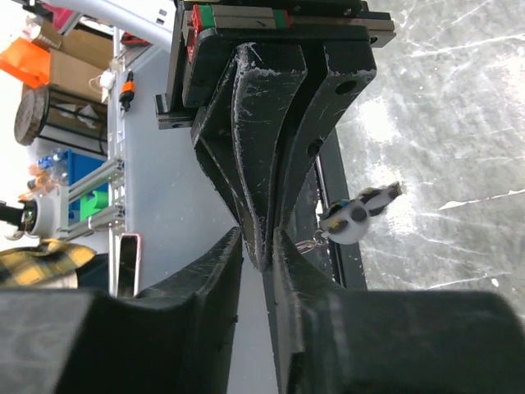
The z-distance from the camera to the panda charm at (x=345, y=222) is 7 in.
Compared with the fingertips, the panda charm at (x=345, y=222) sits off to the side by 2 in right.
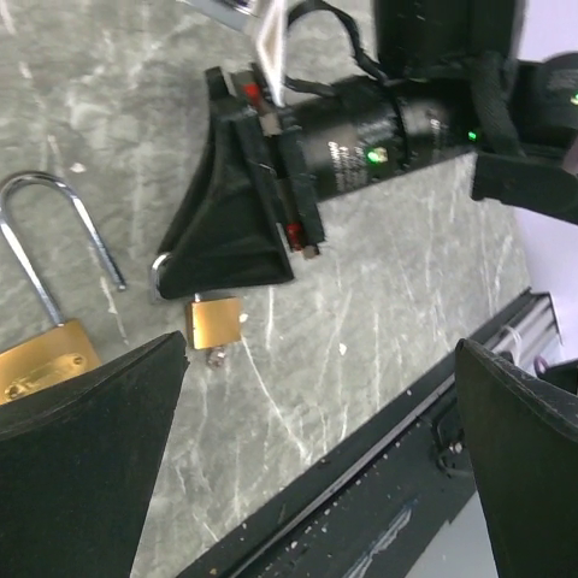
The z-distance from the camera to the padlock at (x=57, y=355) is 10 in.
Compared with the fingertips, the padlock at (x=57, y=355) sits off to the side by 6 in left.
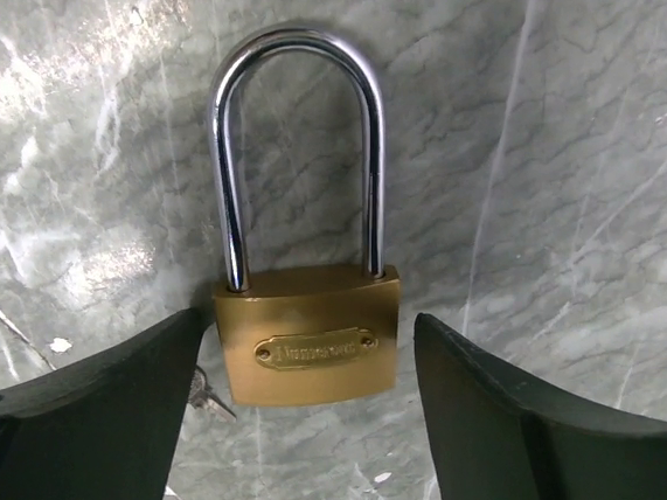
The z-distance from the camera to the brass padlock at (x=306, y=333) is 6 in.
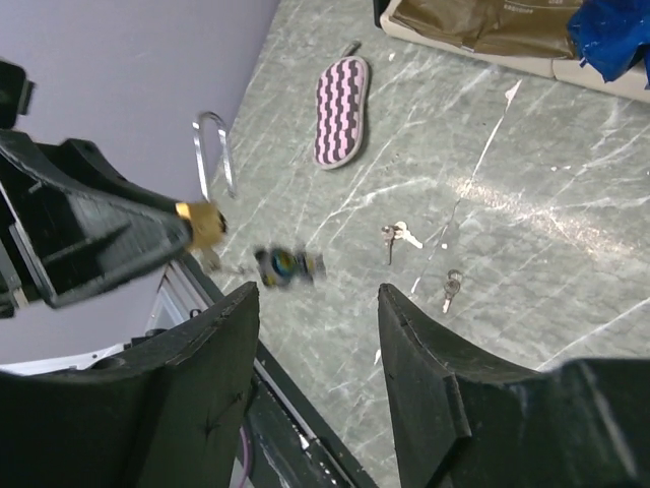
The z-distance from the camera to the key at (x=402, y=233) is 18 in.
